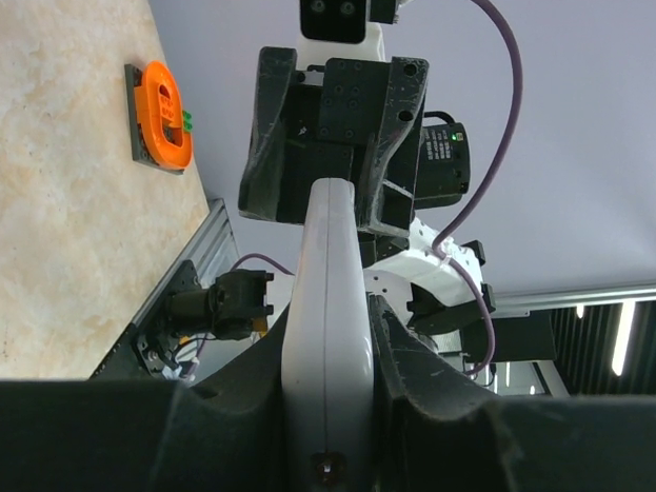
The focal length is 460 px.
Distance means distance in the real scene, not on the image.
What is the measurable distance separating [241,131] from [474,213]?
46.6 centimetres

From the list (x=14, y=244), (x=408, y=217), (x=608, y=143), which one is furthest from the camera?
(x=608, y=143)

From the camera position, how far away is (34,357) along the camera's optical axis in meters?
0.407

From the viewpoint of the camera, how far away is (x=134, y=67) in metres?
0.606

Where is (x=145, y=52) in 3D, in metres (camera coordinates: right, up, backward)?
(-0.264, 0.281, -0.663)

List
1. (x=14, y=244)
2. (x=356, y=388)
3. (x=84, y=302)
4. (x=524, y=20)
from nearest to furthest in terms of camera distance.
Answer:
1. (x=356, y=388)
2. (x=14, y=244)
3. (x=84, y=302)
4. (x=524, y=20)

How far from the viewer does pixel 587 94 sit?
750 mm

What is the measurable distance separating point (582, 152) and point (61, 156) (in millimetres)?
805

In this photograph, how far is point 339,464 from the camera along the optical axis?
0.277 feet

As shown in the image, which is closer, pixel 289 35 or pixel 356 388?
pixel 356 388

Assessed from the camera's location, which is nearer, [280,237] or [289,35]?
[289,35]

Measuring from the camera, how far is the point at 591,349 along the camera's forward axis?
338.1 cm

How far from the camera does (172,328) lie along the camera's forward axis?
2.062 feet

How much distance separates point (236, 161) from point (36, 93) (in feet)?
1.421

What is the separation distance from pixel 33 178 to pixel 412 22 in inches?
22.83

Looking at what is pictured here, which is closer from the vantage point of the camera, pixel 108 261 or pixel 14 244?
pixel 14 244

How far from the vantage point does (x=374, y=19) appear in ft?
0.902

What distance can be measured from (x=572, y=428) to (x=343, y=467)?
0.191 ft

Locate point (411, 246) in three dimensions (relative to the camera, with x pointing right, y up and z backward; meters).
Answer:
(0.083, 0.000, -0.449)

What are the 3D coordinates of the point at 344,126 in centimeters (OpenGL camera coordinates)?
(1.0, 6.9, -26.5)

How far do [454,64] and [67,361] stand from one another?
0.687m

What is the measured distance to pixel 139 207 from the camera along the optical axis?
1.994 ft

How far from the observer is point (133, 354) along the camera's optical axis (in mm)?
554
